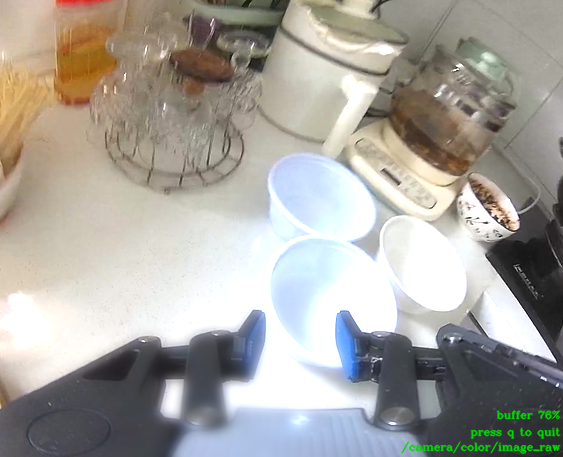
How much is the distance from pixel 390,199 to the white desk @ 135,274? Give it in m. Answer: 0.313 metres
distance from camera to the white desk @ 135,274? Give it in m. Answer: 0.264 metres
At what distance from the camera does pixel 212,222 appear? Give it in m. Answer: 0.326 metres
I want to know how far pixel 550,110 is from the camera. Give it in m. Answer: 0.654 metres
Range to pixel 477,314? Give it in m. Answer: 0.422 metres
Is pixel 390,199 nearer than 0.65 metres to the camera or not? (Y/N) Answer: Y
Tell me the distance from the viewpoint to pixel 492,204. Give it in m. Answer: 0.499 metres
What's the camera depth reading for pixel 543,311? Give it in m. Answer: 0.419 metres
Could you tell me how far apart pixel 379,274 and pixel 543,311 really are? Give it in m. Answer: 0.390 metres
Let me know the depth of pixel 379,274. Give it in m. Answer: 0.291 metres
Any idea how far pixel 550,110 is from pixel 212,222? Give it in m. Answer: 0.942 metres
